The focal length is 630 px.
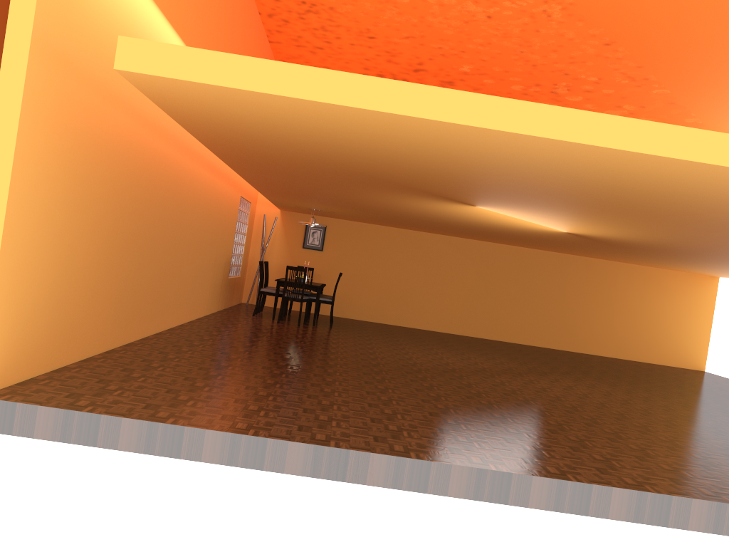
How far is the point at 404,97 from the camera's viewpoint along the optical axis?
3.18 meters

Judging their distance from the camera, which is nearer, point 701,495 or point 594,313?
point 701,495

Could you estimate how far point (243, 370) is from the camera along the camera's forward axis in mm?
4897

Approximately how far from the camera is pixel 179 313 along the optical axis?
271 inches

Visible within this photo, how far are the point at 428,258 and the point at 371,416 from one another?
740 cm

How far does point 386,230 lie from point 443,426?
7.39m

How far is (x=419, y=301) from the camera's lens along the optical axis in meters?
11.2

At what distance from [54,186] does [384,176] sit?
8.69 feet

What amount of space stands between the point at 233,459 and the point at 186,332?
3457 millimetres

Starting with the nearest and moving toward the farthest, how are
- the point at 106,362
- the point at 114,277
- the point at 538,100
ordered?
the point at 106,362 → the point at 114,277 → the point at 538,100

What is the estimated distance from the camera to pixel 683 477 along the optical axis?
144 inches

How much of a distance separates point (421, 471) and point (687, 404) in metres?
4.76

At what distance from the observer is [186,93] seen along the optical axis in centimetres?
343

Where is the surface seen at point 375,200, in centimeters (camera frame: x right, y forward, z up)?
(13, 729, 84)

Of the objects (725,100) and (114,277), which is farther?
(725,100)

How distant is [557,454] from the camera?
374cm

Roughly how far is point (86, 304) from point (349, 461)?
2.26 m

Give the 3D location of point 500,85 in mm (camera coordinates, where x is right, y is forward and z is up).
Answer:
(2212, 10299, 3060)

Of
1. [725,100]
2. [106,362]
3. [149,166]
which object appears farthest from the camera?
[725,100]

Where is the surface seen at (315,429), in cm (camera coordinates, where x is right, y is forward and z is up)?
(-27, 348, -86)

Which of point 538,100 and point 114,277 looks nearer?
point 114,277

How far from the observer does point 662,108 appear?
402 inches

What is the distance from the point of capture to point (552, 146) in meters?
3.37
